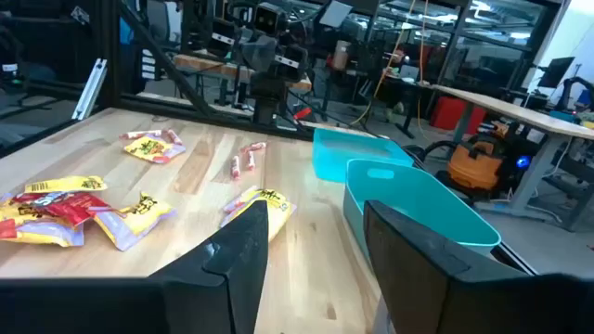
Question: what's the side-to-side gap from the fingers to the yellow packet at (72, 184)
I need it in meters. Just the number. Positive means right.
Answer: -0.289

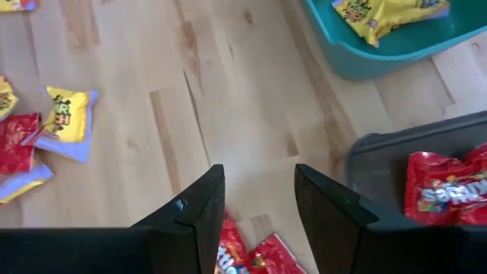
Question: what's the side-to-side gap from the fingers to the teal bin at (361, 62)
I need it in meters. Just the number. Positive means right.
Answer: +0.073

